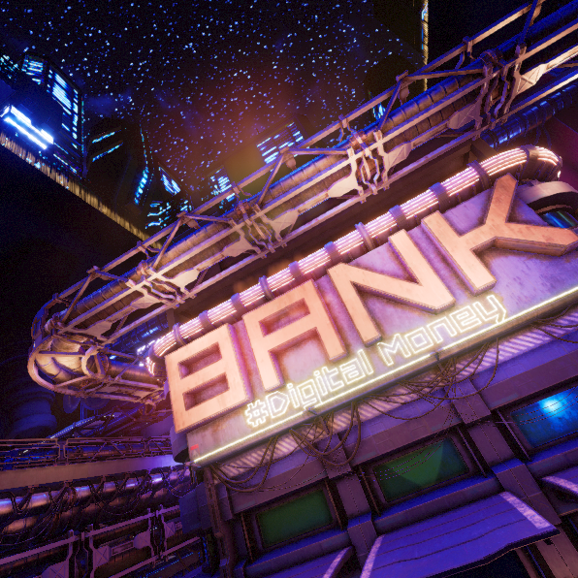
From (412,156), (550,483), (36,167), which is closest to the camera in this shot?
(550,483)

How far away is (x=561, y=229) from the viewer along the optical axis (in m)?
9.84

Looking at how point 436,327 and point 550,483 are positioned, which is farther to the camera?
point 436,327

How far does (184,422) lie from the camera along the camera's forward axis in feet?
39.9

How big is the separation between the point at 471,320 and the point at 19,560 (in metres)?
20.8

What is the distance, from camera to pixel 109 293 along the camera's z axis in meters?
13.5

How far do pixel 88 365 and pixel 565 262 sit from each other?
74.7 ft

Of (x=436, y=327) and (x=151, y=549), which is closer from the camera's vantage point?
(x=436, y=327)

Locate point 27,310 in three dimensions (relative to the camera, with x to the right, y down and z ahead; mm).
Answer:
(-49131, 4138, 58496)

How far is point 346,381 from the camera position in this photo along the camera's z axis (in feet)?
36.1

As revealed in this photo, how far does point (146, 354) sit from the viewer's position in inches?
2141

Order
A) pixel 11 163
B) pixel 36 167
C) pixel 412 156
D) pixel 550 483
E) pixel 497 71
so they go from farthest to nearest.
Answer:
1. pixel 36 167
2. pixel 11 163
3. pixel 412 156
4. pixel 497 71
5. pixel 550 483

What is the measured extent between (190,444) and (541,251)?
47.7ft

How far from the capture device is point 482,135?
43.9 meters

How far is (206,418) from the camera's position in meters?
11.9

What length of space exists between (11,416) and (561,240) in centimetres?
6252

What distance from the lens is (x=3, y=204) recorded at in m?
52.3

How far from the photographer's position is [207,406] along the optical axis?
12048 millimetres

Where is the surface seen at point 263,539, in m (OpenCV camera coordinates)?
(-0.97, 9.57, 11.69)

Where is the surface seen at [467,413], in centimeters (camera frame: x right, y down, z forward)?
(592, 412, 1016)

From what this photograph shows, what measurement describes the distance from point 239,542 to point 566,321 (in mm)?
14025

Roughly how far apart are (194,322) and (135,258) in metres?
69.0

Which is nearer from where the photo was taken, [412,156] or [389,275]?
[389,275]
